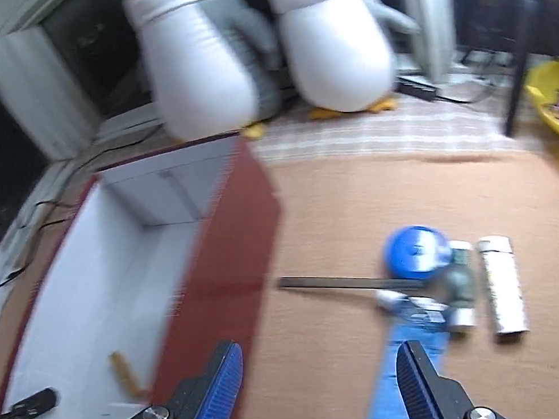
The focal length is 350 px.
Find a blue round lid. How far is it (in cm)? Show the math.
Pixel: (416, 254)
Opposite edges: (382, 252), (451, 252)
Size in pixels = 451 - 382 = 69 px
Actual size ≈ 5.4 cm
Depth = focal length · actual size / size in pixels = 350 · 5.4 / 69 = 27.4 cm
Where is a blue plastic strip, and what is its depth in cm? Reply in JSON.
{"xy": [405, 374], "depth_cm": 10.4}
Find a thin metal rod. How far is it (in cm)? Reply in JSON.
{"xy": [345, 283], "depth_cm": 27.7}
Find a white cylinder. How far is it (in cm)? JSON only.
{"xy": [503, 292], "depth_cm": 23.1}
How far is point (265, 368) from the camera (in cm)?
25.9
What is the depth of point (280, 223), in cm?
33.4
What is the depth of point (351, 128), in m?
0.39
